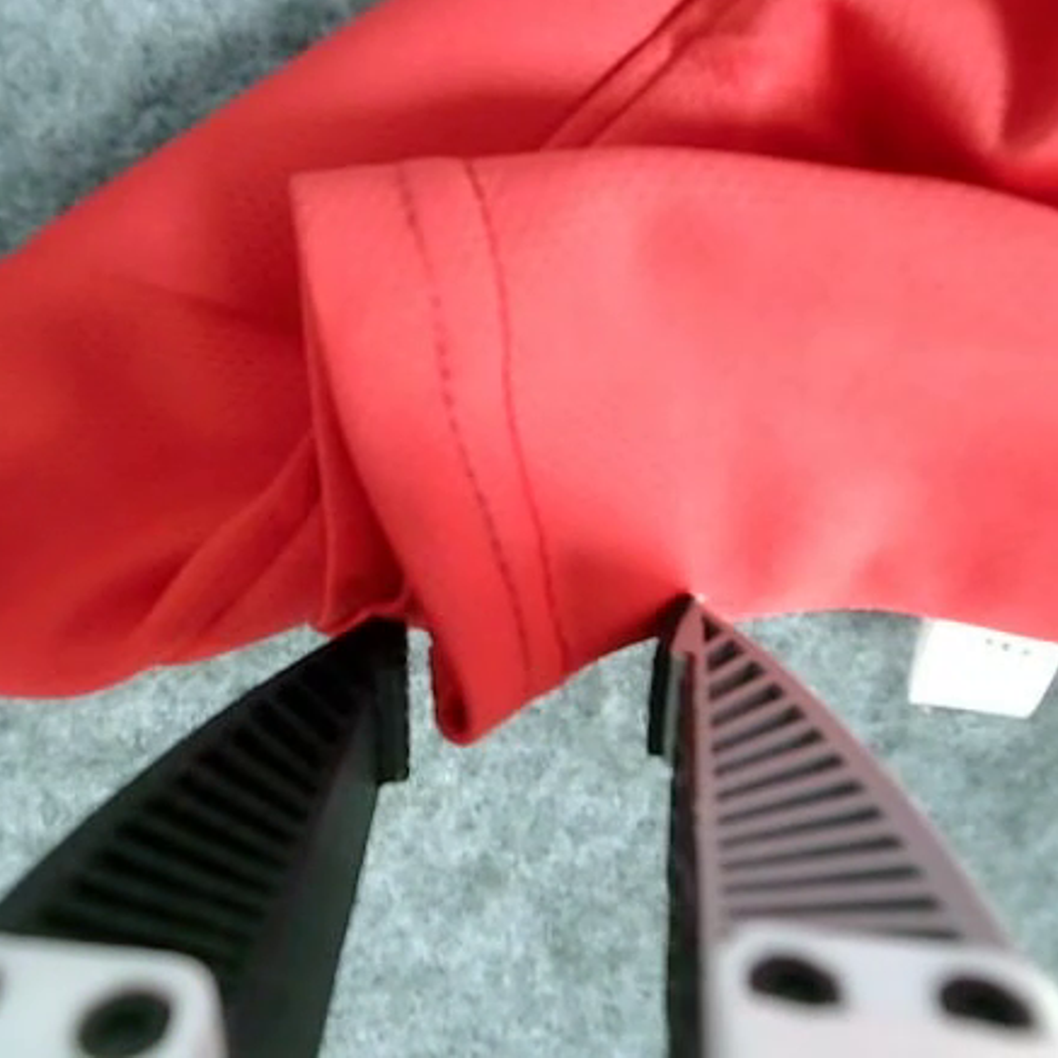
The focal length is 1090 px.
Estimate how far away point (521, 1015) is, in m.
0.16
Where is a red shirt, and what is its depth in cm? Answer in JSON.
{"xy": [705, 359], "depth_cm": 11.8}
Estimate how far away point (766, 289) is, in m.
0.12
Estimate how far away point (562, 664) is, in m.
0.12
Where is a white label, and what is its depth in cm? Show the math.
Pixel: (989, 667)
Endpoints: (914, 660), (1050, 683)
Size in the image = sqrt((1050 - 914)^2 + (683 - 660)^2) = 138 px
Real size: about 1.8 cm
Depth = focal length * real size / size in the image = 1090 * 1.8 / 138 = 14.2 cm
